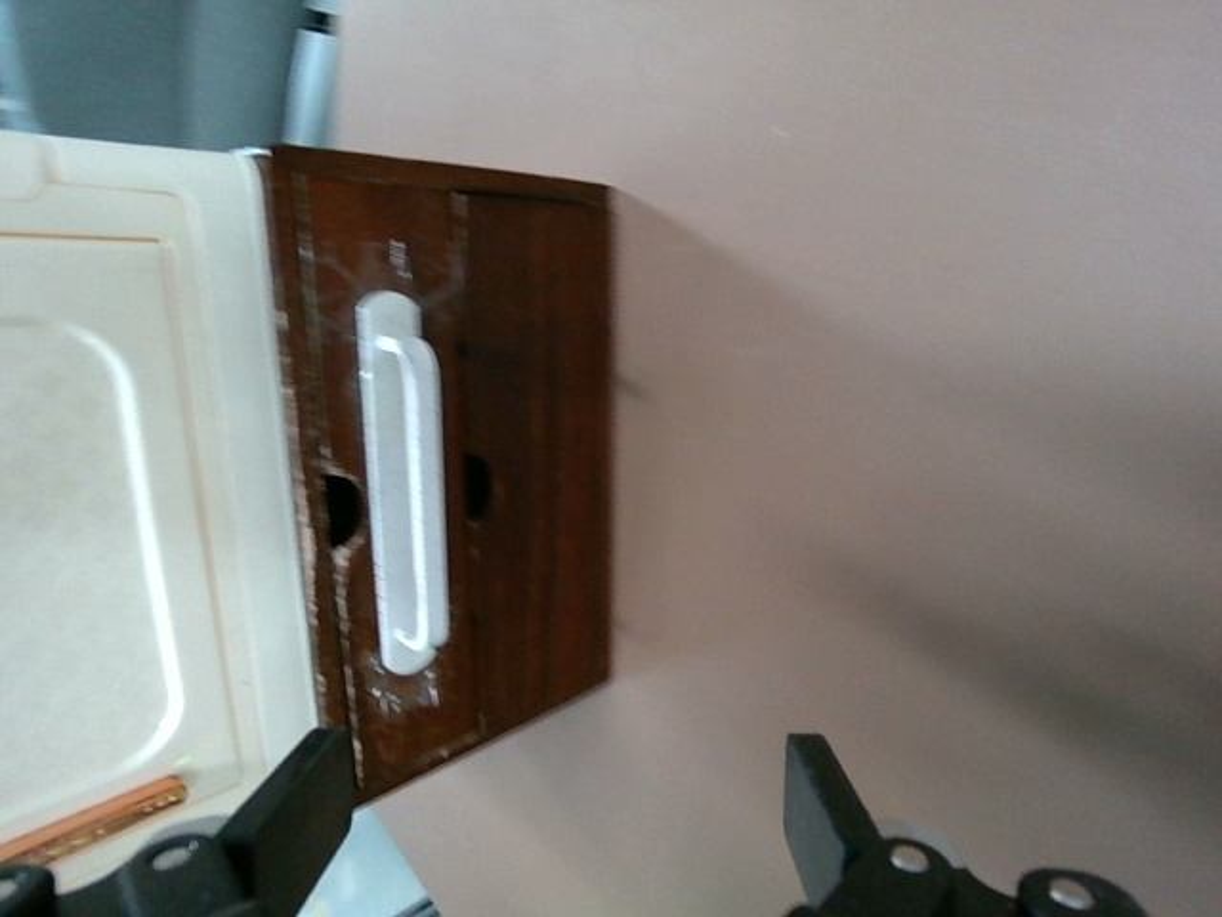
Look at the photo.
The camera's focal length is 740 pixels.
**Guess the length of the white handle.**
About 20.9 cm.

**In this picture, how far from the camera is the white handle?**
Roughly 37.0 cm.

